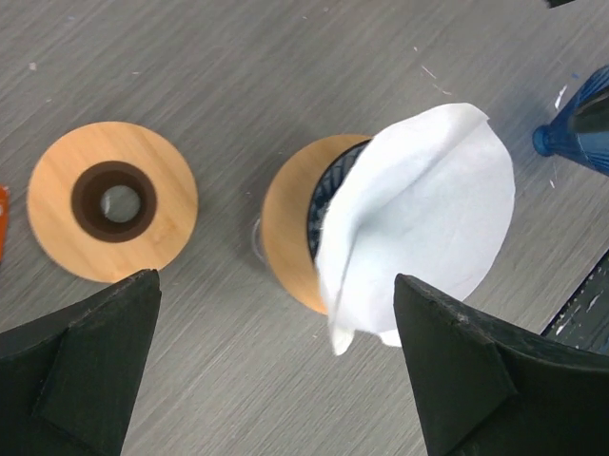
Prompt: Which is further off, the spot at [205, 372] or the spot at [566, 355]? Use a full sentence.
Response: Between the spot at [566, 355] and the spot at [205, 372], the one that lies farther from the camera is the spot at [205, 372].

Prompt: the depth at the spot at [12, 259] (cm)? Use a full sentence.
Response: The estimated depth of the spot at [12, 259] from the camera is 30.0 cm.

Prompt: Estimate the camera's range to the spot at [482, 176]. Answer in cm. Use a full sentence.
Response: The distance from the camera to the spot at [482, 176] is 19.7 cm.

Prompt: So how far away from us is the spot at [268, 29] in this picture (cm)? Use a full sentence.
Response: From the lens, the spot at [268, 29] is about 35.3 cm away.

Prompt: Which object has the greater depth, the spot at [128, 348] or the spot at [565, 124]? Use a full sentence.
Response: Comparing how far the spot at [128, 348] and the spot at [565, 124] are from the camera, the farther is the spot at [565, 124].

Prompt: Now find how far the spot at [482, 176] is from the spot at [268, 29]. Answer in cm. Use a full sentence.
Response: The direct distance between the spot at [268, 29] and the spot at [482, 176] works out to 24.3 cm.

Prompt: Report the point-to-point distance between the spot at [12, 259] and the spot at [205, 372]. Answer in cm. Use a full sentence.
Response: From the spot at [12, 259] to the spot at [205, 372] it is 17.4 cm.

